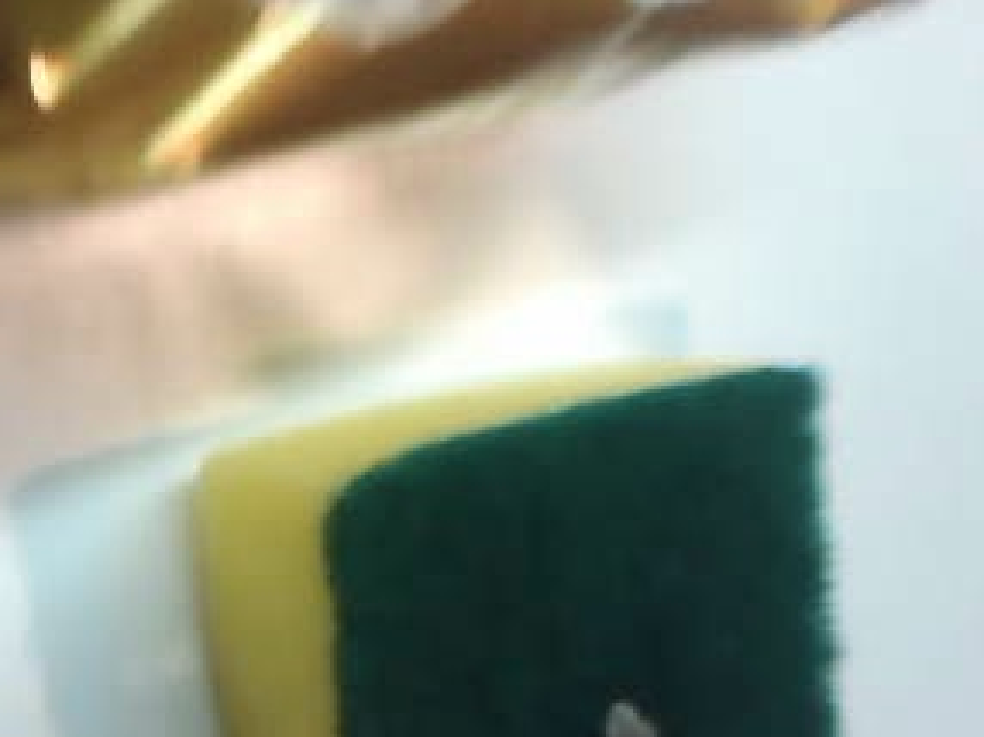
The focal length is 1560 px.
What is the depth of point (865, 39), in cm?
23.5
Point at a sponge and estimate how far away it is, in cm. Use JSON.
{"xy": [442, 576], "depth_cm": 15.1}
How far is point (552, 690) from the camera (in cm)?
15.8
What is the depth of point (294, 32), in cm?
10.4
